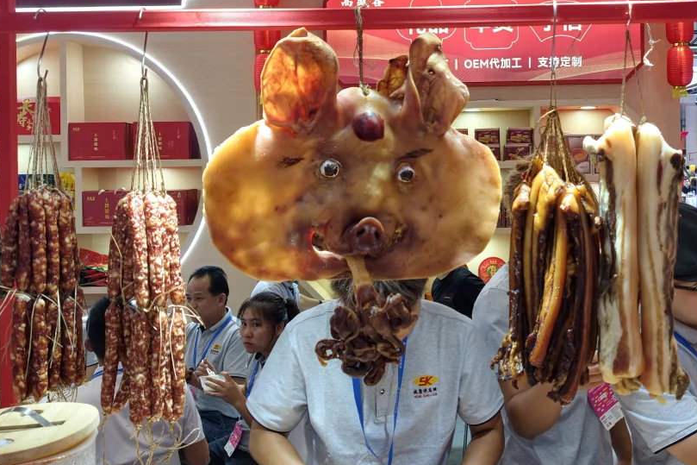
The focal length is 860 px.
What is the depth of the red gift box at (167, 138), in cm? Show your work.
Endpoints: (129, 145), (199, 145)
True size: about 39.5 cm
Apparent size = 199 - 129 = 70 px
Distance from the camera = focal length * true size / apparent size = 860 * 39.5 / 70 = 485.3 cm
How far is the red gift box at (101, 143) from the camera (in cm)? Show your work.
Endpoints: (68, 141), (134, 141)
True size: about 37.8 cm
Apparent size = 134 - 68 = 66 px
Distance from the camera = focal length * true size / apparent size = 860 * 37.8 / 66 = 492.5 cm
